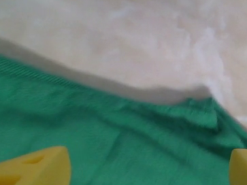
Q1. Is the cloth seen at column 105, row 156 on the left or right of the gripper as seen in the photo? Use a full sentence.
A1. In this image, the cloth seen at column 105, row 156 sits on the gripper's left.

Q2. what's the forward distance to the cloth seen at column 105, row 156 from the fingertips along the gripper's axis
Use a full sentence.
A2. Ignoring sideways offset, the cloth seen at column 105, row 156 is ahead of the fingertips along the tool axis by 5.4 cm.

